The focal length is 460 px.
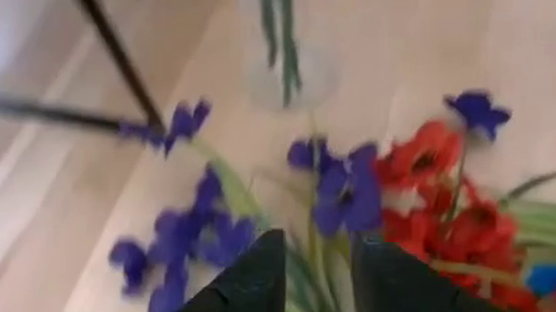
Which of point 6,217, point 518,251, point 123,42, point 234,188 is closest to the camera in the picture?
point 518,251

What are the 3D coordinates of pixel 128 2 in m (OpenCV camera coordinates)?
(-0.118, -0.121, 0.357)

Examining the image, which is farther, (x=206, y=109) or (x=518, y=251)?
(x=206, y=109)

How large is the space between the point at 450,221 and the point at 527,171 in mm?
91

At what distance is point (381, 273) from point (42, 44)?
0.345m

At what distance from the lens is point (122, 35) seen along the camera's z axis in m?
0.338

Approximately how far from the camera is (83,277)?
0.806ft

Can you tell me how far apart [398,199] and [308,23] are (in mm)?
164

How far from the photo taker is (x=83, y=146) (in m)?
0.290

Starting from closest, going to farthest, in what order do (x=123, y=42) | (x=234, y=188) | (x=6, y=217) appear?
1. (x=234, y=188)
2. (x=6, y=217)
3. (x=123, y=42)

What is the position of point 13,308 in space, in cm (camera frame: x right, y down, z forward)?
(-14.6, 8.4, 24.0)

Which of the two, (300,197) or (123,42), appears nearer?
(300,197)

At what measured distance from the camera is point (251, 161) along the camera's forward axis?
0.894 feet

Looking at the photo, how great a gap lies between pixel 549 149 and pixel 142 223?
23.5 cm

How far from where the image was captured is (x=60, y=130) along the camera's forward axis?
0.299 meters

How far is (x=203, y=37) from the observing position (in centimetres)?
32.8

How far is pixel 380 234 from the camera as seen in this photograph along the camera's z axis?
0.672ft

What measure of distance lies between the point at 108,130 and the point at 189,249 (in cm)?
12.0

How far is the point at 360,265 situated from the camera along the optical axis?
93 millimetres

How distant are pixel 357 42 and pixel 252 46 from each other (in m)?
0.072

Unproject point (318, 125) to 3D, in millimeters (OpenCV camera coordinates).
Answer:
(24, -19, 280)

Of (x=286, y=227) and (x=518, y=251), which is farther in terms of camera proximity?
(x=286, y=227)

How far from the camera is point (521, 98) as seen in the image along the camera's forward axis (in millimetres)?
275
